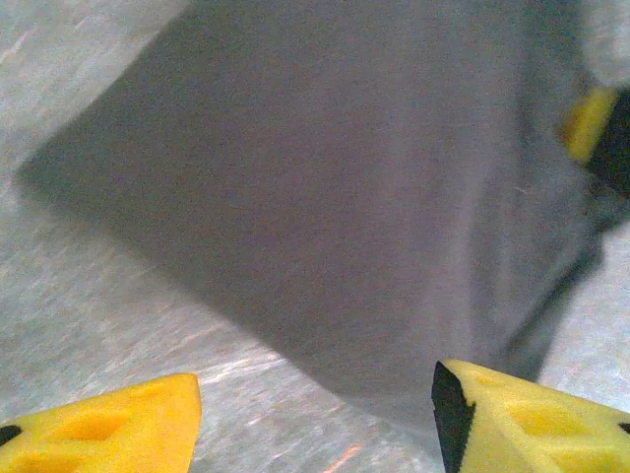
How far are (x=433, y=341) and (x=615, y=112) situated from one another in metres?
0.146

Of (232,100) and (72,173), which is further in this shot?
(232,100)

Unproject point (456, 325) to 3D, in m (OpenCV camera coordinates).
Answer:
(0.089, 0.054, 0.236)

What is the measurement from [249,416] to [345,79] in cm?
15.4

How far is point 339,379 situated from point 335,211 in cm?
8.6

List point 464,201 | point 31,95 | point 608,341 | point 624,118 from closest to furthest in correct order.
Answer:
point 31,95, point 624,118, point 464,201, point 608,341

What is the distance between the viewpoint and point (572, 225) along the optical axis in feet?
0.933

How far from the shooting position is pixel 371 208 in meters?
0.186

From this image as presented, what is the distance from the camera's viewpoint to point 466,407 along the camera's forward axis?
0.240 ft

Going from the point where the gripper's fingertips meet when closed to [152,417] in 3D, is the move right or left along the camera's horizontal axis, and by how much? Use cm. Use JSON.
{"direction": "left", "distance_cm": 3.0}

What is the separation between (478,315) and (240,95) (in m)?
0.197

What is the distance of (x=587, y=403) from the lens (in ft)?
0.224

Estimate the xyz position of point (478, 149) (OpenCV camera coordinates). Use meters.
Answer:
(0.095, -0.050, 0.217)

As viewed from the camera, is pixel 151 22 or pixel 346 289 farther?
pixel 346 289

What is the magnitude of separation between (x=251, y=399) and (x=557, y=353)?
265mm

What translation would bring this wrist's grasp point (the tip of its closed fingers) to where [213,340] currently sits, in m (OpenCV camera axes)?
(-0.041, 0.007, 0.064)

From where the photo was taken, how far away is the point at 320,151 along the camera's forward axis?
166 mm

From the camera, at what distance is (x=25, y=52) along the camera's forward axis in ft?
0.366

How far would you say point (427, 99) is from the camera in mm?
191

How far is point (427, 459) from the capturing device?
24.6 cm

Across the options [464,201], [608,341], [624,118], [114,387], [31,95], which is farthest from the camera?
[608,341]

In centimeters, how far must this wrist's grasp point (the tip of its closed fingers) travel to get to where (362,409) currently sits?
13.1

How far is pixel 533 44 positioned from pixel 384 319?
0.596 ft

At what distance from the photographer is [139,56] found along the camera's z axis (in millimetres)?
126

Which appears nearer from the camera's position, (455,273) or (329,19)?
(329,19)

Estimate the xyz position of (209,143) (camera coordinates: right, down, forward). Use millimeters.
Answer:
(-37, -35, 142)

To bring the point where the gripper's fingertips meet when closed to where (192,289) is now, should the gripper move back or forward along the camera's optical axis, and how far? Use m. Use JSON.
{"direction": "forward", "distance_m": 0.056}
